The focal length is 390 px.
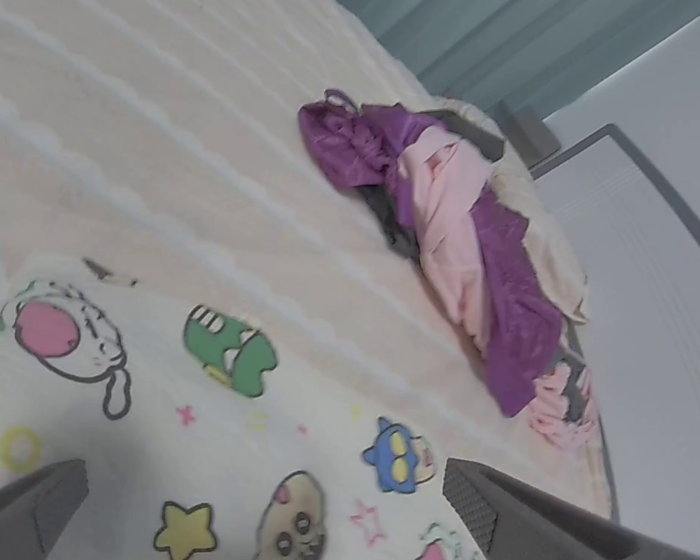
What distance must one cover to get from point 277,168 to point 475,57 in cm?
148.8

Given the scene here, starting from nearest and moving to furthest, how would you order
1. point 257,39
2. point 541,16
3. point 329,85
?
1. point 257,39
2. point 329,85
3. point 541,16

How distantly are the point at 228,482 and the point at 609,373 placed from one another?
1001mm

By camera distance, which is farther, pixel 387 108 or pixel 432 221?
pixel 387 108

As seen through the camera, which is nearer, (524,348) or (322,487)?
(322,487)

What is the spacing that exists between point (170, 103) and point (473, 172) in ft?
0.985

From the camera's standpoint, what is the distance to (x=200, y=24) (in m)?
0.329

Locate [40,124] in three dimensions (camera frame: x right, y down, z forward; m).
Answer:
(-0.158, -0.085, 0.153)

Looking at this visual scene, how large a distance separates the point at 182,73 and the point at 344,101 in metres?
0.192

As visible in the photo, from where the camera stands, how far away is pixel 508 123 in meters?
1.546

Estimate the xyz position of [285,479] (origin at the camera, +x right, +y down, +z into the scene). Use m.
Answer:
(-0.023, 0.081, 0.144)

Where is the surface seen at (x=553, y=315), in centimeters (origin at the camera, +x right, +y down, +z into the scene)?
(25.2, 4.2, 46.4)

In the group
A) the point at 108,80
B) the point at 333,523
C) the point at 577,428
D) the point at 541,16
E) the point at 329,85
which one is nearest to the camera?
the point at 333,523

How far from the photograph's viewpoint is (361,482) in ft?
0.597

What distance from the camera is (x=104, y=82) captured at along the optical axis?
0.657ft

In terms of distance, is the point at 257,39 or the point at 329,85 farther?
the point at 329,85

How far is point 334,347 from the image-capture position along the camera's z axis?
25.6cm

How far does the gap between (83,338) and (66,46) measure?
21.0cm

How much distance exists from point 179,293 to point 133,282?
2.6cm

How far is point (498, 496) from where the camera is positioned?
0.074 m

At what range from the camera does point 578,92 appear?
1483mm

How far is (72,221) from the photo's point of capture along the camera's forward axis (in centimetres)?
14.9

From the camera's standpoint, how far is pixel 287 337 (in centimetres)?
22.8
